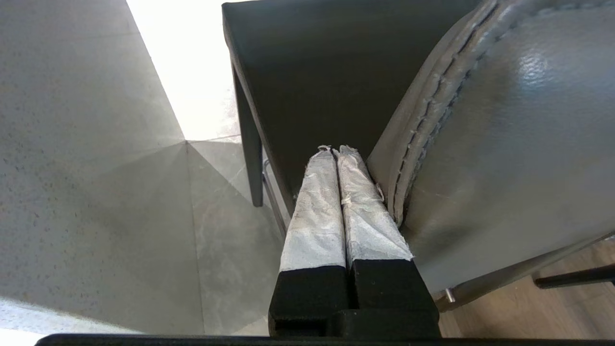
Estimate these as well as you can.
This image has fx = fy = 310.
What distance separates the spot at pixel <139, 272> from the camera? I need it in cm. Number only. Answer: 49.0
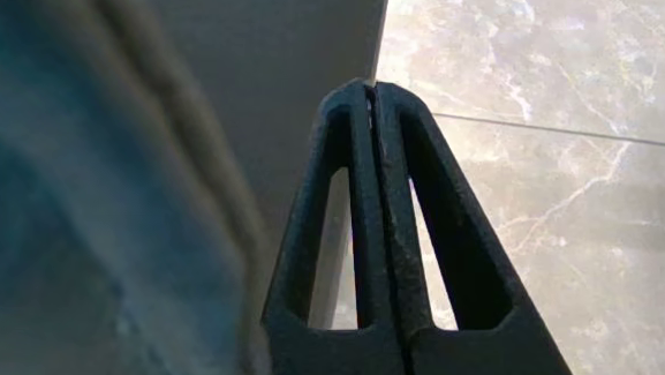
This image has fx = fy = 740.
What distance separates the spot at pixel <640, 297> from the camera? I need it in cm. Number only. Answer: 89.4
